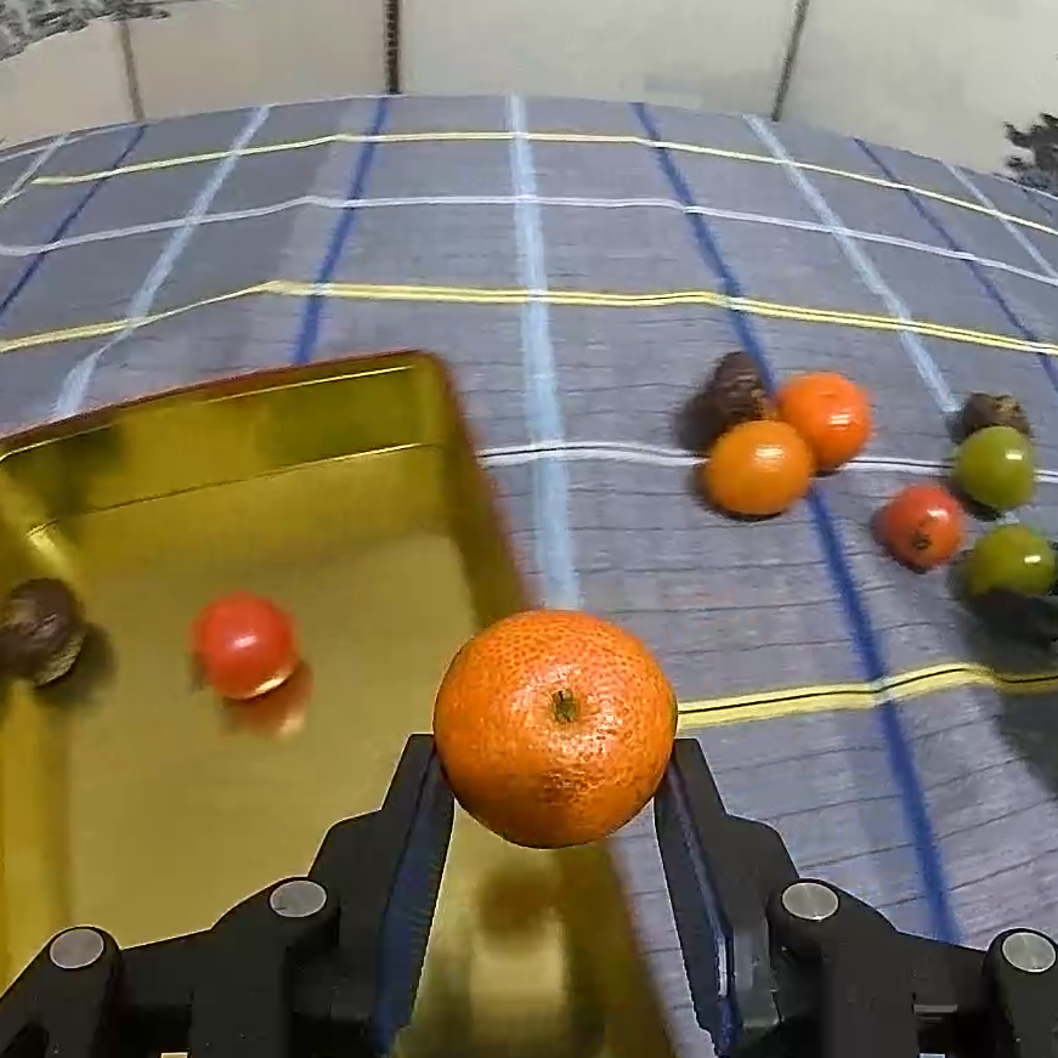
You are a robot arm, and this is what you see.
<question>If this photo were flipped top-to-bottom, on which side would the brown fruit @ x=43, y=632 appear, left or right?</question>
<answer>Left.</answer>
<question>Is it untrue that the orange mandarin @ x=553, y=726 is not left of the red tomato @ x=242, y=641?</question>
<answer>No.</answer>
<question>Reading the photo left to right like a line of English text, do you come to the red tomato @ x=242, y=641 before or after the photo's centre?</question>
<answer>Before.</answer>
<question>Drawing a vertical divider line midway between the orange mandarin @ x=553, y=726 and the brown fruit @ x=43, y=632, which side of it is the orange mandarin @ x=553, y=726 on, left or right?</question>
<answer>Right.</answer>
